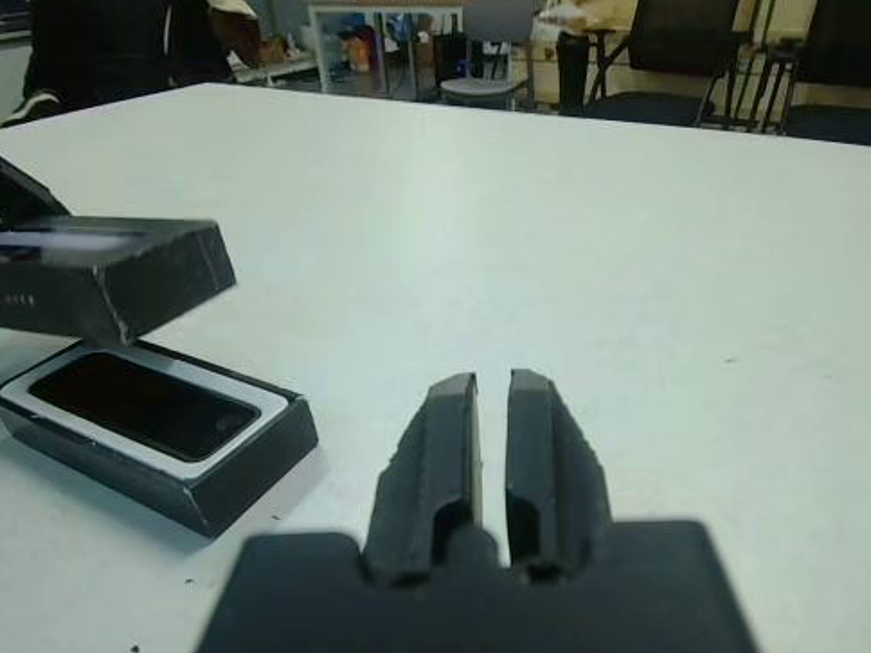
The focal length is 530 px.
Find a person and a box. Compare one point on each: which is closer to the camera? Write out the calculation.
Person: at (92, 26), depth: about 139.6 cm
Box: at (238, 466), depth: about 16.3 cm
Compare the depths: 16.3 < 139.6
Closer to the camera: box
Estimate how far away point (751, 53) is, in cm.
222.2
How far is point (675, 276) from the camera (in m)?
0.292
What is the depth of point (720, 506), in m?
0.171
